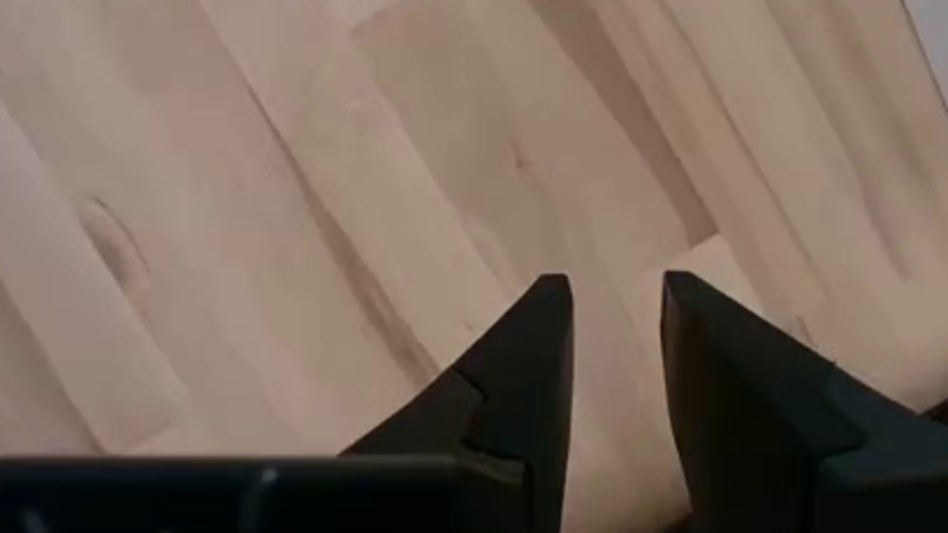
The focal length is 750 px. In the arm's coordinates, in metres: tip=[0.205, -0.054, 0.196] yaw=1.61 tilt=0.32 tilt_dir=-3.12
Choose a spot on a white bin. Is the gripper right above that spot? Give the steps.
White bin: at (930, 26)
Going straight down, the gripper lands at: (577, 194)
Error right in the image ≈ 0.143 m
Error up in the image ≈ 0.068 m
Image right, in the arm's axes = (cos(yaw), sin(yaw)) = (cos(1.61), sin(1.61)) = (-0.039, 0.999)
Image up, in the arm's axes = (-sin(yaw), cos(yaw)) = (-0.999, -0.039)
Move = error right × image right + error up × image up = 0.143 × (-0.039, 0.999) + 0.068 × (-0.999, -0.039) = (-0.074, 0.140) m
Target = tip + move = (0.205, -0.054) + (-0.074, 0.140) = (0.131, 0.086) m
Distance to move = √((-0.074)² + 0.140²) = 0.158 m
Lined up (within 0.02 m)? 0.158 ≥ 0.02, so no
